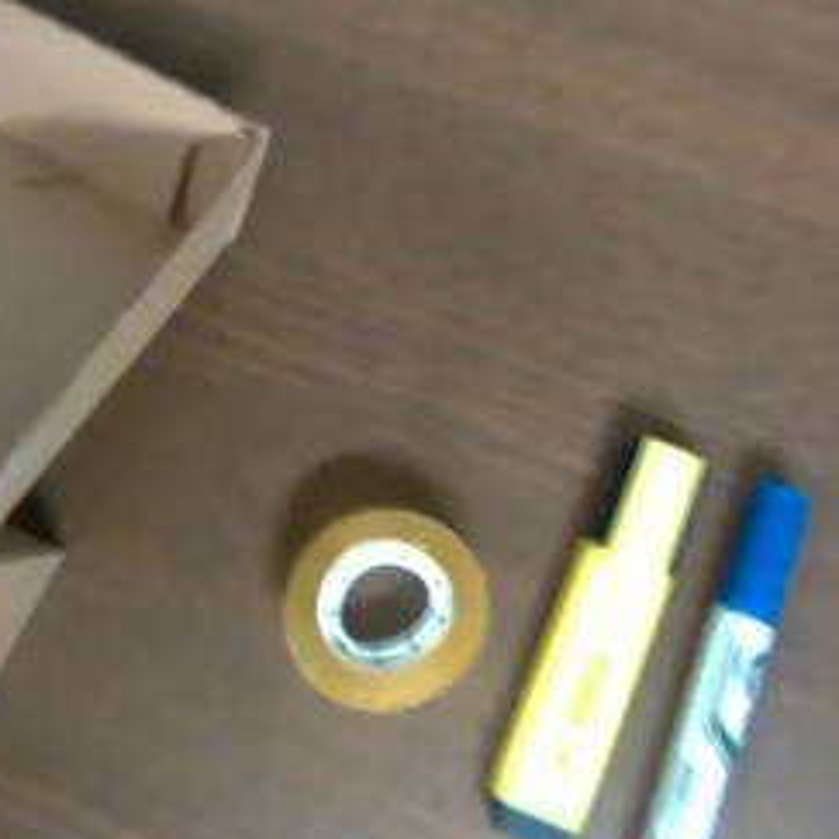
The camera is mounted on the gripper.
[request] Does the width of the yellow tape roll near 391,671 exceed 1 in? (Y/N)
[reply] Y
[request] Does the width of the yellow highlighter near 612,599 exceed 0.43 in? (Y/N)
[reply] Y
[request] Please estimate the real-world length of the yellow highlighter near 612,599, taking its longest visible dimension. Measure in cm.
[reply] approx. 11.6 cm
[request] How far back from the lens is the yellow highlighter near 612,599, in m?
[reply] approx. 0.311 m
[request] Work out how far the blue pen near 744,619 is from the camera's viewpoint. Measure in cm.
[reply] approx. 31.1 cm
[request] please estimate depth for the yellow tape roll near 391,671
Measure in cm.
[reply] approx. 30.6 cm
